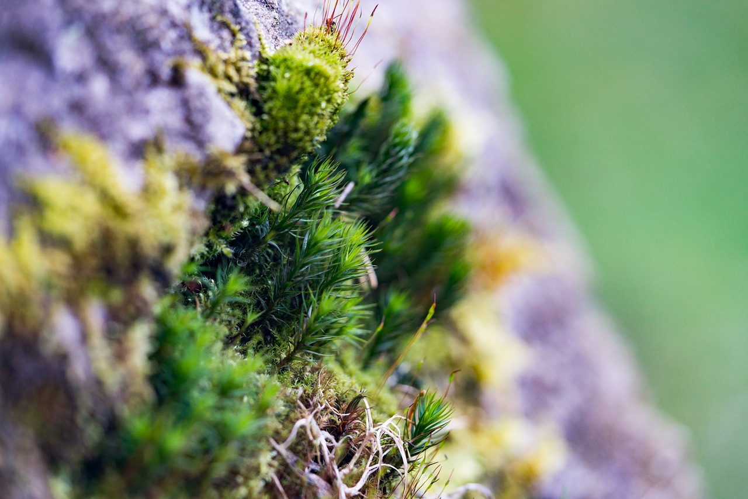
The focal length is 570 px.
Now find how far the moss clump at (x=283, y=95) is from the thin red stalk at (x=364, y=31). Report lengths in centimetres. ~1.7 centimeters
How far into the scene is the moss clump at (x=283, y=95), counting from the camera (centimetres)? ~7.4 centimeters
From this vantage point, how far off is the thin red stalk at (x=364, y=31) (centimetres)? ~8.2 centimeters
